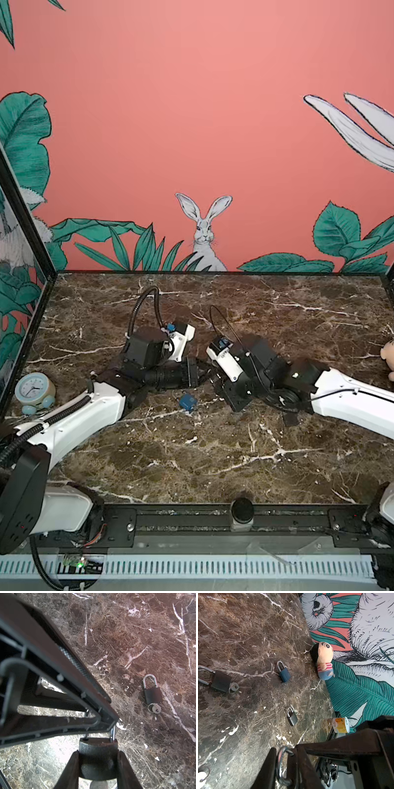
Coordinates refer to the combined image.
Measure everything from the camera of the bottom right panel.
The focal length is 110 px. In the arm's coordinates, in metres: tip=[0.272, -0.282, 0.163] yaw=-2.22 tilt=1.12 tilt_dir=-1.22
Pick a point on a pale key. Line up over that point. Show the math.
Pale key: pixel (198, 779)
Spot straight below the gripper: (216, 746)
Offset right in the picture ≈ -0.018 m
Offset up in the picture ≈ -0.038 m
Picture right, in the arm's axes = (cos(yaw), sin(yaw)) = (cos(-2.22), sin(-2.22)) = (-0.605, -0.797)
Picture up, in the arm's axes = (-sin(yaw), cos(yaw)) = (0.797, -0.605)
Move = offset right × picture right + offset up × picture up = -0.018 × (-0.605, -0.797) + (-0.038) × (0.797, -0.605) = (-0.019, 0.037) m
Goal = tip + move = (0.272, -0.282) + (-0.019, 0.037) = (0.253, -0.245) m
Length of the move = √((-0.019)² + 0.037²) = 0.042 m
Lined up before the move (within 0.02 m)? 0.042 ≥ 0.02, so no
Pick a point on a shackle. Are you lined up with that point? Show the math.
Shackle: pixel (279, 764)
Spot straight below the gripper: (216, 746)
Offset right in the picture ≈ -0.011 m (measured in the arm's xy plane; from this camera angle, the point appears right of the landing spot)
Offset up in the picture ≈ -0.006 m
Picture right, in the arm's axes = (cos(yaw), sin(yaw)) = (cos(-2.22), sin(-2.22)) = (-0.605, -0.797)
Picture up, in the arm's axes = (-sin(yaw), cos(yaw)) = (0.797, -0.605)
Move = offset right × picture right + offset up × picture up = -0.011 × (-0.605, -0.797) + (-0.006) × (0.797, -0.605) = (0.002, 0.012) m
Goal = tip + move = (0.272, -0.282) + (0.002, 0.012) = (0.274, -0.270) m
Length of the move = √(0.002² + 0.012²) = 0.012 m
Lined up (within 0.02 m)? 0.012 < 0.02, so yes
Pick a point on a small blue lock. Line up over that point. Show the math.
Small blue lock: pixel (284, 673)
Spot straight below the gripper: (216, 746)
Offset right in the picture ≈ 0.143 m
Offset up in the picture ≈ 0.182 m
Picture right, in the arm's axes = (cos(yaw), sin(yaw)) = (cos(-2.22), sin(-2.22)) = (-0.605, -0.797)
Picture up, in the arm's axes = (-sin(yaw), cos(yaw)) = (0.797, -0.605)
Move = offset right × picture right + offset up × picture up = 0.143 × (-0.605, -0.797) + 0.182 × (0.797, -0.605) = (0.059, -0.224) m
Goal = tip + move = (0.272, -0.282) + (0.059, -0.224) = (0.331, -0.506) m
Length of the move = √(0.059² + (-0.224)²) = 0.232 m
Lined up before the move (within 0.02 m)? 0.232 ≥ 0.02, so no
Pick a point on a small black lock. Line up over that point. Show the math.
Small black lock: pixel (291, 717)
Spot straight below the gripper: (216, 746)
Offset right in the picture ≈ 0.185 m
Offset up in the picture ≈ 0.064 m
Picture right, in the arm's axes = (cos(yaw), sin(yaw)) = (cos(-2.22), sin(-2.22)) = (-0.605, -0.797)
Picture up, in the arm's axes = (-sin(yaw), cos(yaw)) = (0.797, -0.605)
Move = offset right × picture right + offset up × picture up = 0.185 × (-0.605, -0.797) + 0.064 × (0.797, -0.605) = (-0.061, -0.186) m
Goal = tip + move = (0.272, -0.282) + (-0.061, -0.186) = (0.211, -0.468) m
Length of the move = √((-0.061)² + (-0.186)²) = 0.196 m
Lined up before the move (within 0.02 m)? 0.196 ≥ 0.02, so no
